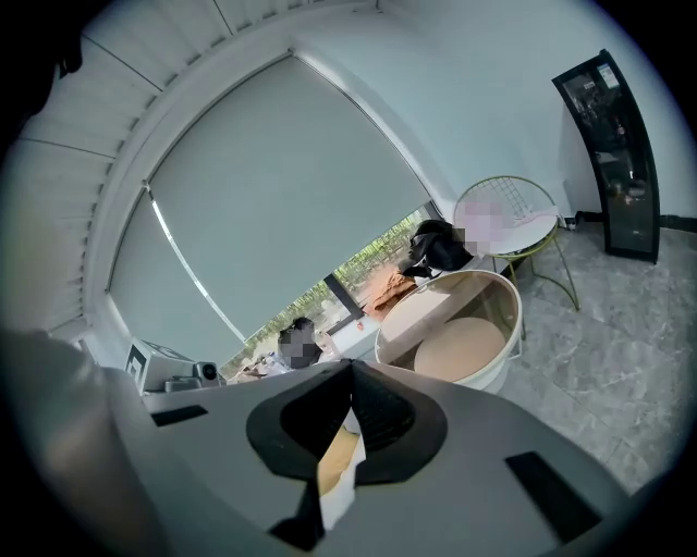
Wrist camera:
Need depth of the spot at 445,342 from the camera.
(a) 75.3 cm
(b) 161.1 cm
(a)
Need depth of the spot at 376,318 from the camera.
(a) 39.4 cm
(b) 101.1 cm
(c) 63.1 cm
(b)
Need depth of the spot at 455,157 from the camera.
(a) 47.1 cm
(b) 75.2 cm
(b)
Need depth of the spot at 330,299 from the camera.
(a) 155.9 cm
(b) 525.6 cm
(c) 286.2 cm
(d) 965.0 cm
(a)
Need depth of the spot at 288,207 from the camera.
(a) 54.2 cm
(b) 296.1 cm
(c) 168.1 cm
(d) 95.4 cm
(d)
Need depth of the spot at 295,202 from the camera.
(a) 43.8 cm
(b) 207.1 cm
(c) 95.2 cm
(c)
